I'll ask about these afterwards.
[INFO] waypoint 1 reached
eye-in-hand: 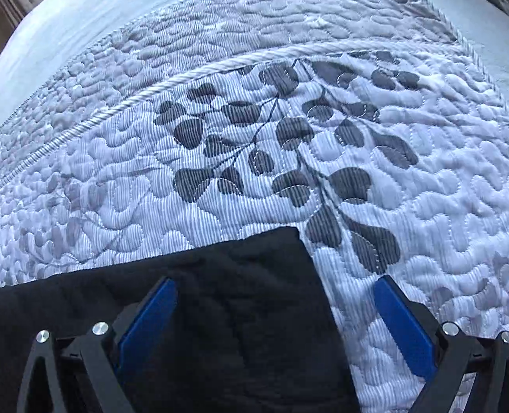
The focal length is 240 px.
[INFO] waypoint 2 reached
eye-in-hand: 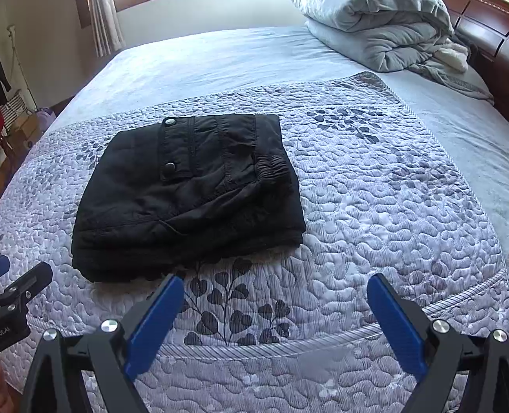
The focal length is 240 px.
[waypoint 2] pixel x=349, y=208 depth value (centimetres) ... 33
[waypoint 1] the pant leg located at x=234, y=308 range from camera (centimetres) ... 11
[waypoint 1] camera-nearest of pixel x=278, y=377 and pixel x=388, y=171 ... pixel x=278, y=377
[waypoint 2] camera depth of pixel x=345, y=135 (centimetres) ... 45
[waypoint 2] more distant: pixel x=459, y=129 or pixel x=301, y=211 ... pixel x=459, y=129
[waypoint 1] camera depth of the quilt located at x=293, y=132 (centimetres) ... 14
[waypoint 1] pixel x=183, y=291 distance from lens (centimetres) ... 12
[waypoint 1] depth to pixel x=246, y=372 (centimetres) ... 10
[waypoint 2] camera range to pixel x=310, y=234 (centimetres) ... 32
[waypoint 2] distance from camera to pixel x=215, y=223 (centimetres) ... 30
